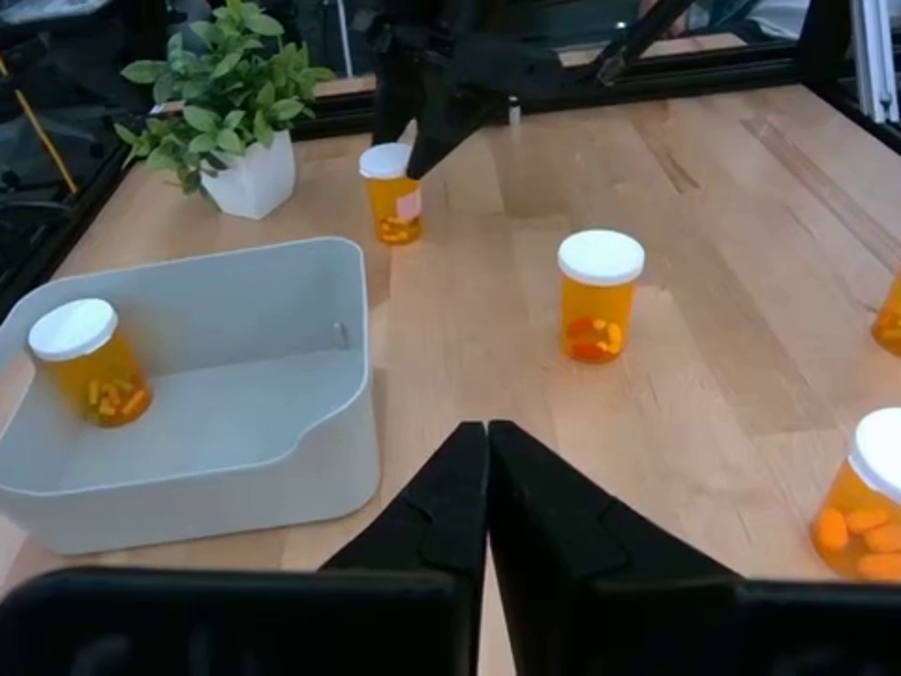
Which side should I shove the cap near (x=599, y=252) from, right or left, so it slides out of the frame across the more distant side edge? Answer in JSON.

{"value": "right"}

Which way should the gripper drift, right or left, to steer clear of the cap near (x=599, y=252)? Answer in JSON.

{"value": "left"}

